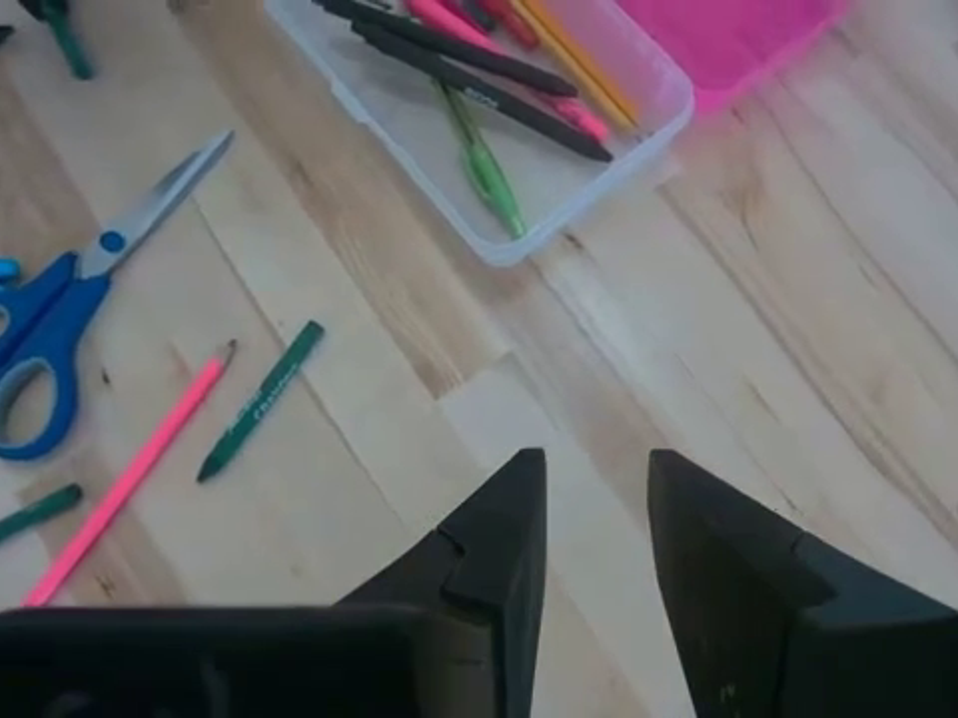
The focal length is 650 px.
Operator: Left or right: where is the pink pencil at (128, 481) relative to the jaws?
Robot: My answer: left.
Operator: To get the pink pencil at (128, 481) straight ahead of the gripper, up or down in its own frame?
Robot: Go down.
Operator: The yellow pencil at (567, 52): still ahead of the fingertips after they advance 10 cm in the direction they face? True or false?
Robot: true
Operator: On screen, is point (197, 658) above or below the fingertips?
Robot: Point (197, 658) appears below the fingertips in the photo.
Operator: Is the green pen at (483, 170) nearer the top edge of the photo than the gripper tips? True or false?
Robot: True.
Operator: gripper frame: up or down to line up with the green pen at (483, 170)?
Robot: Move the gripper up.
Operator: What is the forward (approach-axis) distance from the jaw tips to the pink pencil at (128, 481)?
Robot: It's 15.5 cm.
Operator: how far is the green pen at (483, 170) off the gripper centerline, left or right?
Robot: Something like 3.8 cm to the left.
